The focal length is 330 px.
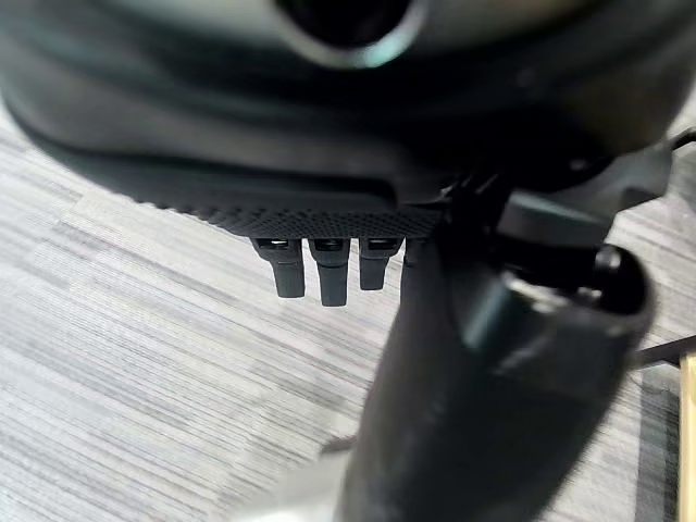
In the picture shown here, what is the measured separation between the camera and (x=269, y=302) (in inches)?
23.38

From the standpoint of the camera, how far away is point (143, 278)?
58.8 cm

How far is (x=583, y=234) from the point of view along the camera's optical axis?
58 mm

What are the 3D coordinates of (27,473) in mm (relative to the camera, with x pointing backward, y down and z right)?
(-470, 287, -483)

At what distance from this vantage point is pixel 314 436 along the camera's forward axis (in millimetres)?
526

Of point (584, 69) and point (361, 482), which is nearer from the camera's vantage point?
point (584, 69)

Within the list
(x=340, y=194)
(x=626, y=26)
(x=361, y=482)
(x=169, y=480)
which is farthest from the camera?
(x=169, y=480)

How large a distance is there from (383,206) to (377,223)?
14mm

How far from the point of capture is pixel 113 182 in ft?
0.20

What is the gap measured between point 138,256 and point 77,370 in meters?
0.20

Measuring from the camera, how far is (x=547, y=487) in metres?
0.06

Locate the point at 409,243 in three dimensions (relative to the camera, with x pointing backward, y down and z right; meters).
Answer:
(-0.107, -0.010, 0.015)

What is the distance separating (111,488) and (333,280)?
22.09 inches

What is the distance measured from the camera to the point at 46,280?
1.872 feet

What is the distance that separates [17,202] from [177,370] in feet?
1.46

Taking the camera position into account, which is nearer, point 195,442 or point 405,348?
point 405,348

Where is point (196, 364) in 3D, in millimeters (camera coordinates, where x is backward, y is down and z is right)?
(-547, 148, -274)

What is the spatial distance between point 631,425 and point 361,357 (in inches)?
18.65

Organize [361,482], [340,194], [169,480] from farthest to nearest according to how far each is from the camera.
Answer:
[169,480] > [361,482] > [340,194]

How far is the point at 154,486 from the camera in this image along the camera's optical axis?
485 mm

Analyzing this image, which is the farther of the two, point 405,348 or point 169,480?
point 169,480

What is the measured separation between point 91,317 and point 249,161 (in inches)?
26.18

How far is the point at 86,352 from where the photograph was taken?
53.7 centimetres
